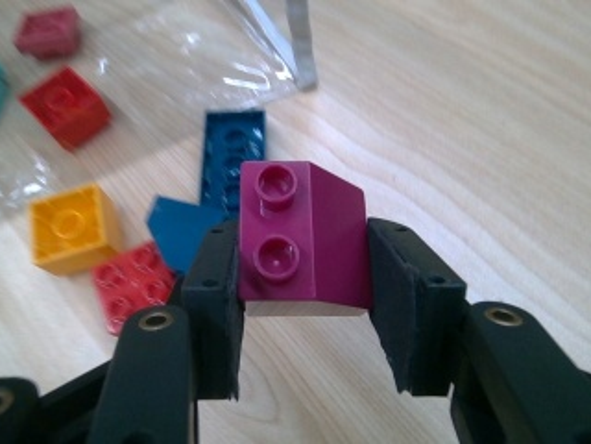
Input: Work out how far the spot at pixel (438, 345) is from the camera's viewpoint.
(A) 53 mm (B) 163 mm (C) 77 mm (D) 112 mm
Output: (C)
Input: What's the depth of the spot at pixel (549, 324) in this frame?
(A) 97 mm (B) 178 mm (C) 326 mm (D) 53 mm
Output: (B)
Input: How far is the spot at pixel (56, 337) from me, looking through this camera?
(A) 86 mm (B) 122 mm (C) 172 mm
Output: (C)
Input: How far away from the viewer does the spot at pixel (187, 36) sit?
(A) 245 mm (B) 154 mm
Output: (A)
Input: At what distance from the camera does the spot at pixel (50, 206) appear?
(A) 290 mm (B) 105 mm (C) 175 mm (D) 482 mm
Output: (C)
